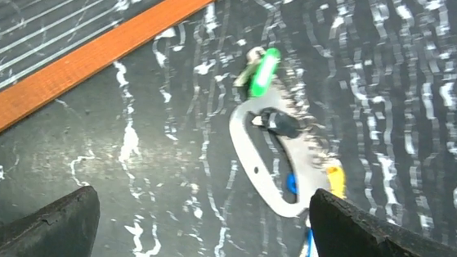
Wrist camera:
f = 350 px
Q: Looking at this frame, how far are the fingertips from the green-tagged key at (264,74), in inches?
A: 8.5in
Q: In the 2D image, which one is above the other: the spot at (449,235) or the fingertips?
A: the fingertips
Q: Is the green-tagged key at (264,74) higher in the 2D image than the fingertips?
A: yes
